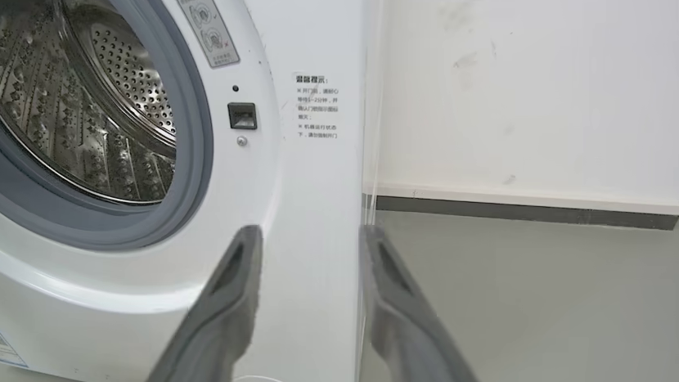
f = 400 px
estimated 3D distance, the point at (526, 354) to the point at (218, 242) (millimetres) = 569
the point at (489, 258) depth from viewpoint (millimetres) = 896
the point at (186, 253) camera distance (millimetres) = 425
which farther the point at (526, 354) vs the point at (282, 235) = point at (526, 354)
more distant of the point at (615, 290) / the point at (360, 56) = point at (615, 290)
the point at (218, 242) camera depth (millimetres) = 408
